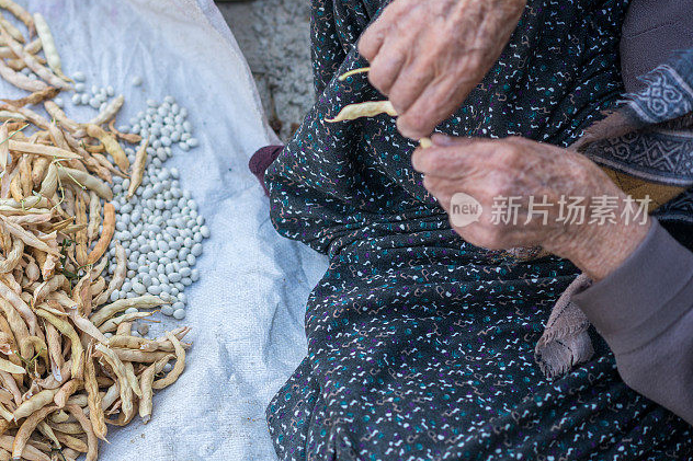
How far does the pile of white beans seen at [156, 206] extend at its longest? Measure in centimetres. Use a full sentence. In real life, the pile of white beans seen at [156, 206] is about 20.0 cm long.
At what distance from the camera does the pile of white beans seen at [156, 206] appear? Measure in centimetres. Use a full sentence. The distance between the camera and the pile of white beans seen at [156, 206] comes out to 90.7 cm.
